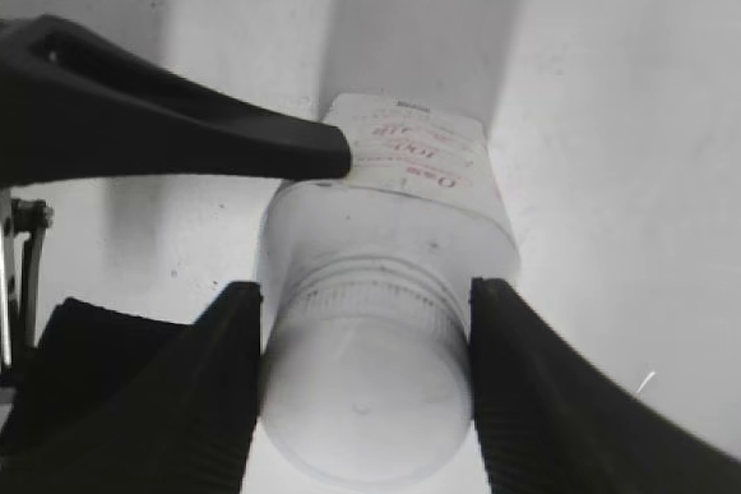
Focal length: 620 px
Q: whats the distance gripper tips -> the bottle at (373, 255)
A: 1.5 cm
